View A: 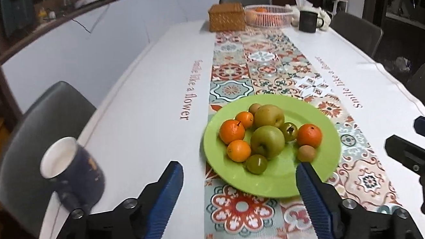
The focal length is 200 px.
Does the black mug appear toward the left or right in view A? Right
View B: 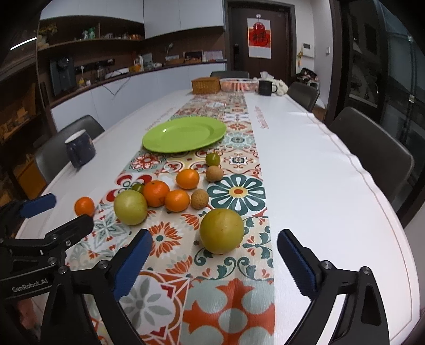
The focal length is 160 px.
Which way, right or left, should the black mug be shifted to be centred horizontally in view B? Right
